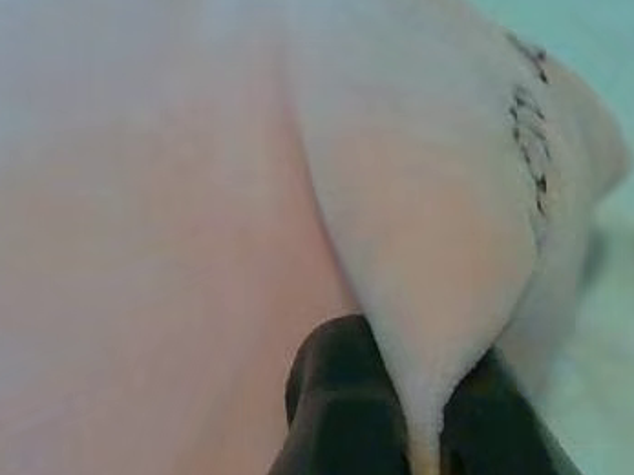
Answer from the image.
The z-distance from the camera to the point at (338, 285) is 0.10 metres.
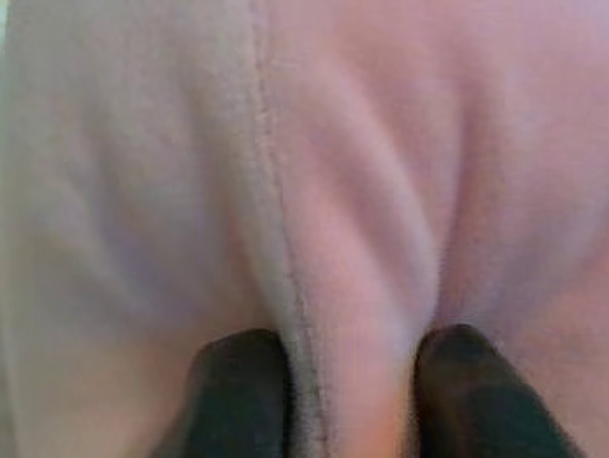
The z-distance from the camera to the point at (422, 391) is 0.08 metres.
